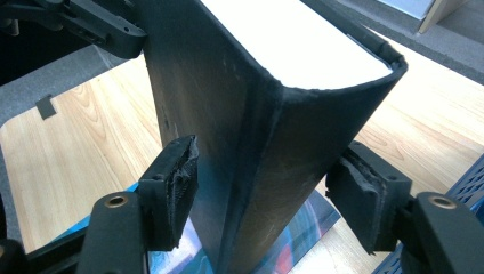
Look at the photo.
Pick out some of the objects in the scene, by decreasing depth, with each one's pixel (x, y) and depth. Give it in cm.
black tape piece: [45, 106], 39.2 cm
blue glossy book: [315, 217], 24.0 cm
blue plastic basket: [469, 190], 22.6 cm

